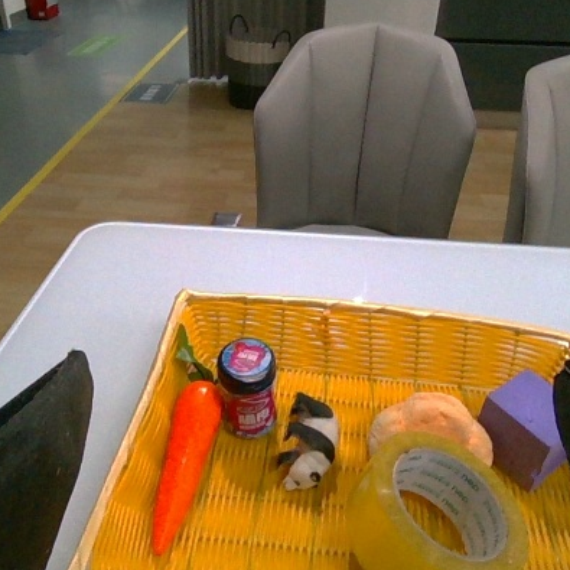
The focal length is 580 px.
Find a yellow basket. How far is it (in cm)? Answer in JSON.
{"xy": [254, 536], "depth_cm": 41.7}
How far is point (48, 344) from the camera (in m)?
0.622
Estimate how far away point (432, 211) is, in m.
1.046
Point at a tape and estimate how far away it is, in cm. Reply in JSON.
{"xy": [401, 560], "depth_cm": 34.5}
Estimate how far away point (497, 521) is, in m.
0.380
